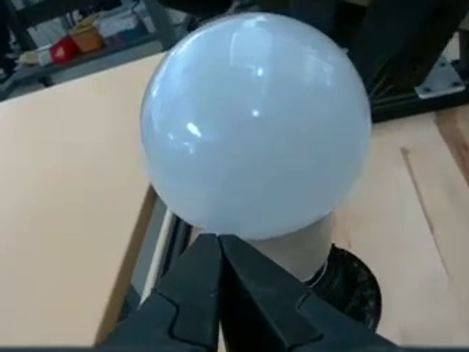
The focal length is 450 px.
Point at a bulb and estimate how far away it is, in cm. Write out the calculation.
Location: (258, 120)
Edges: (233, 15), (277, 235)
Span in pixels = √((277 − 233)² + (235 − 15)²) = 224 px
True span ≈ 7.0 cm
Depth = focal length × true span ÷ span in pixels = 450 × 7.0 ÷ 224 = 14.1 cm
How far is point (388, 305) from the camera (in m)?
0.365
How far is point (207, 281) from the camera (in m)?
0.078
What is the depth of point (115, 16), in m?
2.422
